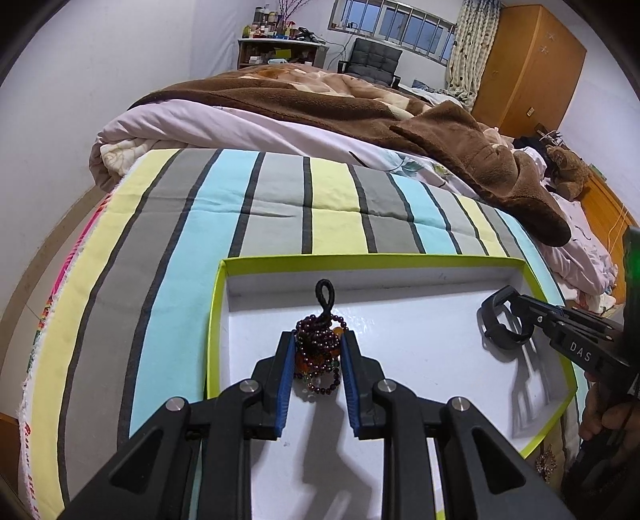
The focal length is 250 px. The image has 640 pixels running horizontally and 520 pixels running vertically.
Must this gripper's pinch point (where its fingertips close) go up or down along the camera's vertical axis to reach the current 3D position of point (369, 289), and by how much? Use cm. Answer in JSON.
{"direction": "up", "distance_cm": 2.6}

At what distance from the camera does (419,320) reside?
0.158m

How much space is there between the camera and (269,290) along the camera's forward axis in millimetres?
143

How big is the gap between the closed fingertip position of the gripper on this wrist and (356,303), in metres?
0.041

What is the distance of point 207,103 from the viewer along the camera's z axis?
0.383 metres

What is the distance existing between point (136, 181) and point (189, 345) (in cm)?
18.9

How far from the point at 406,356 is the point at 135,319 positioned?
171mm

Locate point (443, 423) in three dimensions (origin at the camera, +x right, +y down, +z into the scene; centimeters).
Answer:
(3.8, 4.5, 5.7)

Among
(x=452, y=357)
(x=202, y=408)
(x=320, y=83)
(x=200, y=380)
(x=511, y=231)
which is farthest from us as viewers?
(x=320, y=83)

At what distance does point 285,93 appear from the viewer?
46.2 cm

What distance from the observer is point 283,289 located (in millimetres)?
146

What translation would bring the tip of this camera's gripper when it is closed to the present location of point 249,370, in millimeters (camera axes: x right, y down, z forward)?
(-36, 16, -9)

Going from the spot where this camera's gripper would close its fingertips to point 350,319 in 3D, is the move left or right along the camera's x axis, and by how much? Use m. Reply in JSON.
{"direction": "right", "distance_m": 0.022}

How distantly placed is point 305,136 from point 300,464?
440 millimetres

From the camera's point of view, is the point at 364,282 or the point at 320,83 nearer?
the point at 364,282

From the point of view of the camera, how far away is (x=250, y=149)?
0.378 meters

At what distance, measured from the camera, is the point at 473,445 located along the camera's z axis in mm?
42

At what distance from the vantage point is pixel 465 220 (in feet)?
0.837

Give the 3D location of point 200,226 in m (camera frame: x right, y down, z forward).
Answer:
(-0.089, -0.038, 0.172)

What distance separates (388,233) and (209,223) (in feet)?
0.488

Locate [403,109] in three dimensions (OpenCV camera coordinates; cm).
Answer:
(28.6, -54.7, 63.8)

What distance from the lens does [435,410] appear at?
0.204 feet

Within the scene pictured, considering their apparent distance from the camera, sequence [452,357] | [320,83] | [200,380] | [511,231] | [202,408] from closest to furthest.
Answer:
[202,408] < [200,380] < [452,357] < [511,231] < [320,83]

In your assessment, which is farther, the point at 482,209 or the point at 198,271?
the point at 482,209

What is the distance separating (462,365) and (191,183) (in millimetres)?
272

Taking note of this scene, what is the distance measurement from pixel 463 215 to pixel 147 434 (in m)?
0.340
